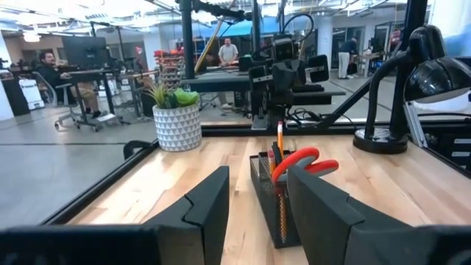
Depth-wise, along the approach, the scissors at (303, 157) lies in front of the fingers by 15.5 cm.
Horizontally, the scissors at (303, 157) is offset from the gripper to the right.
